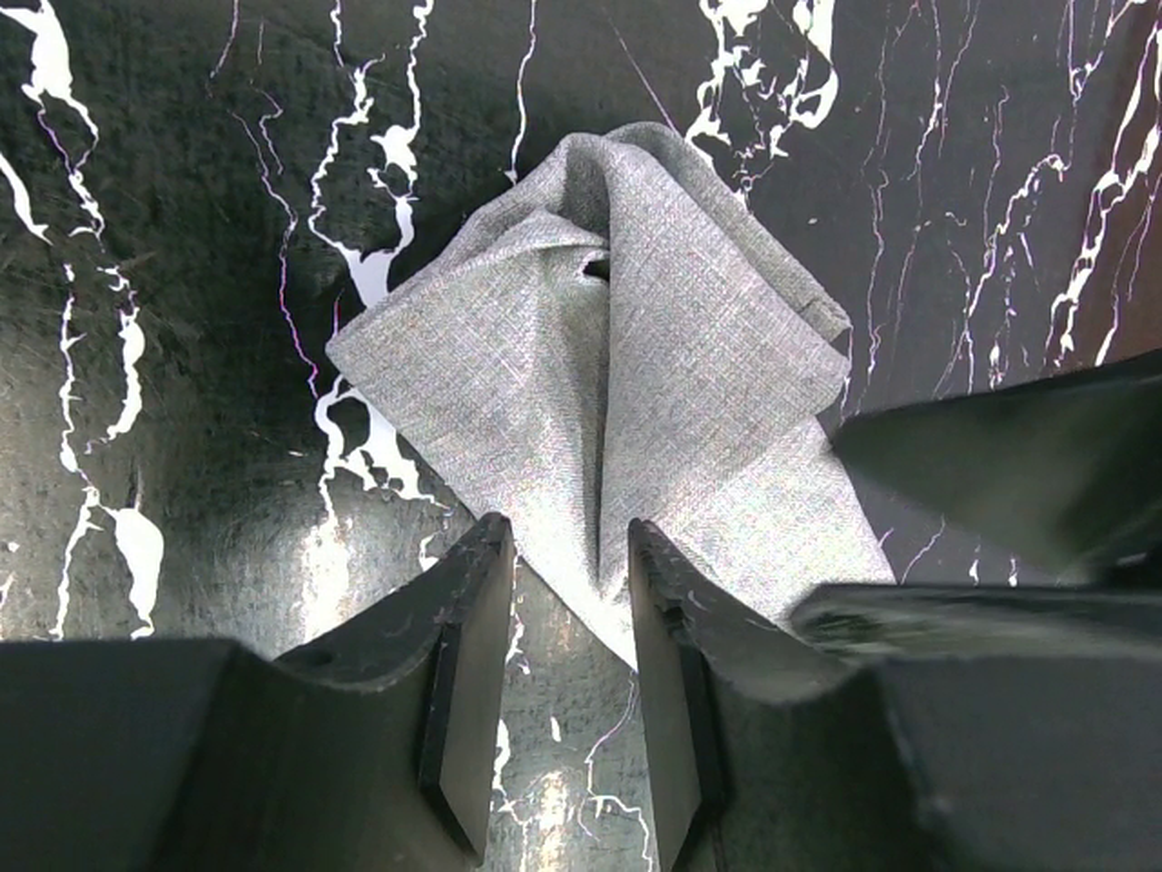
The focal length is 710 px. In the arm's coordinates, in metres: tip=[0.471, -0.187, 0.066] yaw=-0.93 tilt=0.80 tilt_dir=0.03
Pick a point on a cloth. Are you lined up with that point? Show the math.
Cloth: pixel (583, 404)
Where the gripper would land if lowered straight down: (509, 493)
Gap right in the picture ≈ 0.019 m
Gap up in the picture ≈ 0.021 m
Picture right, in the arm's axes = (cos(yaw), sin(yaw)) = (cos(-0.93), sin(-0.93)) = (0.598, -0.802)
Picture up, in the arm's axes = (-sin(yaw), cos(yaw)) = (0.802, 0.598)
Move = gap right * picture right + gap up * picture up = 0.019 * (0.598, -0.802) + 0.021 * (0.802, 0.598) = (0.028, -0.003) m
Goal = tip + move = (0.471, -0.187) + (0.028, -0.003) = (0.499, -0.190) m
Length of the move = sqrt(0.028^2 + (-0.003)^2) = 0.028 m
Lined up (within 0.02 m)? 0.028 >= 0.02, so no
